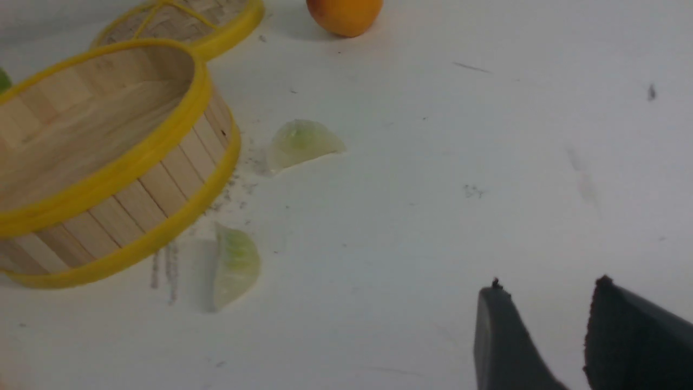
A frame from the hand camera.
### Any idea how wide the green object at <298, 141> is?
3.3 cm

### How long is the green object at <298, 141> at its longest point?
5.1 cm

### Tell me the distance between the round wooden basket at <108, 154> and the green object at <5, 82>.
24.6 cm

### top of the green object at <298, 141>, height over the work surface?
2.9 cm

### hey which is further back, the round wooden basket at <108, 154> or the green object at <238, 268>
the round wooden basket

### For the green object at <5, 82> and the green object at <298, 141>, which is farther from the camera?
the green object at <5, 82>

